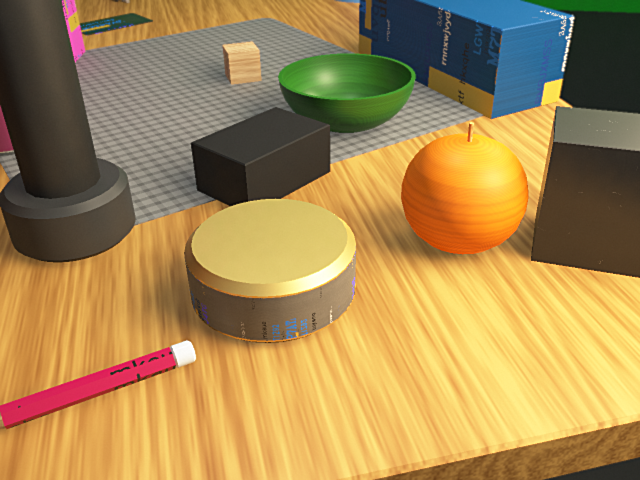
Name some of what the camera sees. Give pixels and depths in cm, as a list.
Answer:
- bowl (347, 83): 55.9 cm

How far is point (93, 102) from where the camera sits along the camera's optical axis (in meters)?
0.58

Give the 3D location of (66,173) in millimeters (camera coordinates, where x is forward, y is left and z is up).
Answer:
(358, 137, 36)

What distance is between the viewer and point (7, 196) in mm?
366

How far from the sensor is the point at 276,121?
0.45 meters

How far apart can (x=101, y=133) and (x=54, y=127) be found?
184mm

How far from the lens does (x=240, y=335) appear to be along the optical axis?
12.21 inches

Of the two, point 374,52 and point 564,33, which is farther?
point 374,52

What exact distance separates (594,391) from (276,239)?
15.9cm

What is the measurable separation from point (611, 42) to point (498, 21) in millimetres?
2820

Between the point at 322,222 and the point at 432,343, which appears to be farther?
the point at 322,222

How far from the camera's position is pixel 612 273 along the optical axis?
0.36 m

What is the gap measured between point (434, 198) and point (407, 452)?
0.442 ft

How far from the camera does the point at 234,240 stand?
0.33m

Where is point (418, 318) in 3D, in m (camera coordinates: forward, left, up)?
(0.328, -0.049, -0.039)

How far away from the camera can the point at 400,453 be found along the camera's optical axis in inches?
10.23

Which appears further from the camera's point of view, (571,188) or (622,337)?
(571,188)

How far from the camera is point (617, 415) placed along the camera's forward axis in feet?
0.90
